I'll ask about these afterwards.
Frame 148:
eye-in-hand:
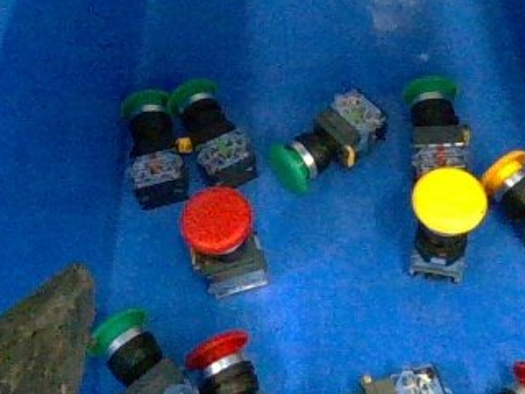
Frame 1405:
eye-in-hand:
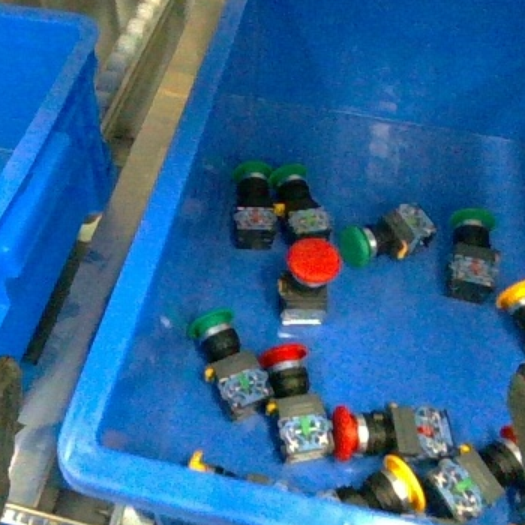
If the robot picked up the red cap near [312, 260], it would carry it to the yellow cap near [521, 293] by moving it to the right in the frame.
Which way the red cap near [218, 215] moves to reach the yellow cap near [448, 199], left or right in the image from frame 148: right.
